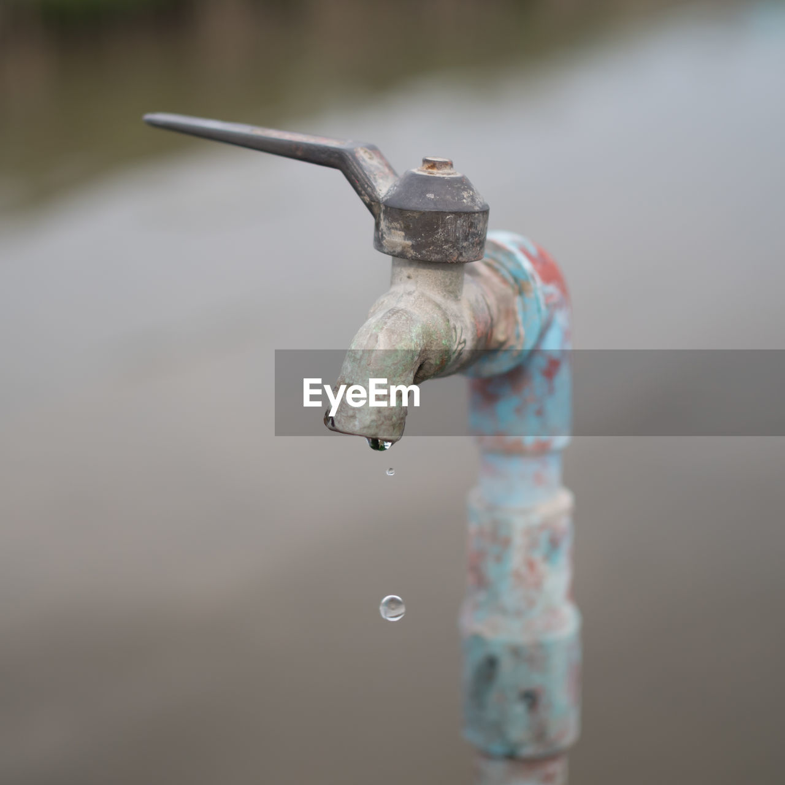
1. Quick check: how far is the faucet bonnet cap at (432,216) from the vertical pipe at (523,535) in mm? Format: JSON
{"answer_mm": 119}
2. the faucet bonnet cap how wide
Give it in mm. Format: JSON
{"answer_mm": 27}
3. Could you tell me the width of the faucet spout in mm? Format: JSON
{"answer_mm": 25}
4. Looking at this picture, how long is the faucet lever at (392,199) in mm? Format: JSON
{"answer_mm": 87}
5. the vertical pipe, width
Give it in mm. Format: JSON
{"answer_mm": 29}
